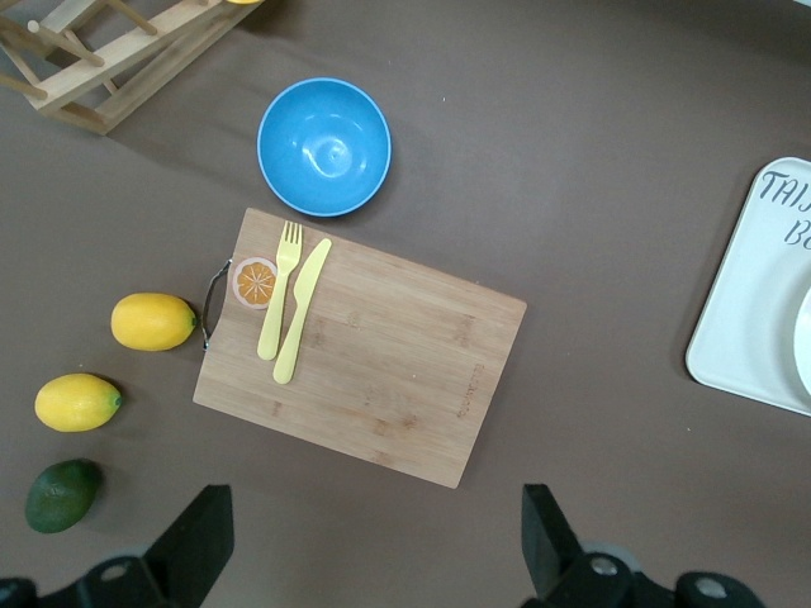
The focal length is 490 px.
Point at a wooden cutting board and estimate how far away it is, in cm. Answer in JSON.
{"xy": [407, 342], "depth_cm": 55.6}
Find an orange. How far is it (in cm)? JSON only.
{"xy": [255, 275], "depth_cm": 54.6}
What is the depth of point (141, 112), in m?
0.54
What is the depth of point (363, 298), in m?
0.55
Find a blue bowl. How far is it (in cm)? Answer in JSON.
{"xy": [325, 139], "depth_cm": 52.5}
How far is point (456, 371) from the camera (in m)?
0.56
